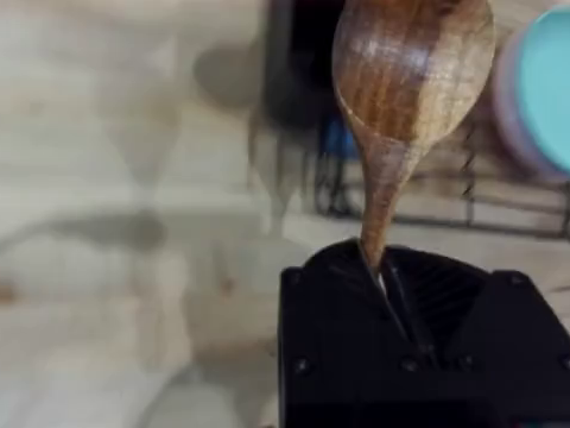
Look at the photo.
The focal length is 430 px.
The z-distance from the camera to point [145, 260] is 14 in.
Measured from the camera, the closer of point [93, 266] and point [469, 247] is point [93, 266].
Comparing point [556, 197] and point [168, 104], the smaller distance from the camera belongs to point [168, 104].
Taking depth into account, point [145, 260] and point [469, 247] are 13 in apart.
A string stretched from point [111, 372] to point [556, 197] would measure 20 in.
